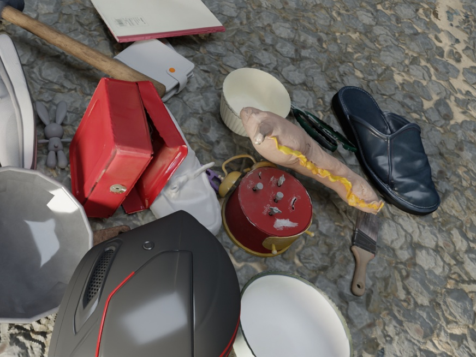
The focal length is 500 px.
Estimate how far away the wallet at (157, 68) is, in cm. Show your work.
Opposite edges: (132, 43), (183, 89)
Real size across the view ≈ 11.5 cm
Size in pixels = sqrt((183 - 132)^2 + (89 - 43)^2) = 69 px
Depth = focal length * real size / size in pixels = 500 * 11.5 / 69 = 83.3 cm
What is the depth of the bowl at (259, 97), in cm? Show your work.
Opposite edges: (220, 102), (291, 102)
Real size across the view ≈ 11.7 cm
Size in pixels = 291 - 220 = 71 px
Depth = focal length * real size / size in pixels = 500 * 11.7 / 71 = 82.4 cm
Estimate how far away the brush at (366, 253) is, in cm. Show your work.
Opposite edges: (367, 212), (358, 296)
Real size across the view ≈ 12.7 cm
Size in pixels = sqrt((367 - 358)^2 + (296 - 212)^2) = 84 px
Depth = focal length * real size / size in pixels = 500 * 12.7 / 84 = 75.6 cm
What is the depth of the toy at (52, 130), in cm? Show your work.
Opposite edges: (58, 102), (64, 169)
Real size across the view ≈ 9.6 cm
Size in pixels = sqrt((64 - 58)^2 + (169 - 102)^2) = 67 px
Depth = focal length * real size / size in pixels = 500 * 9.6 / 67 = 71.6 cm
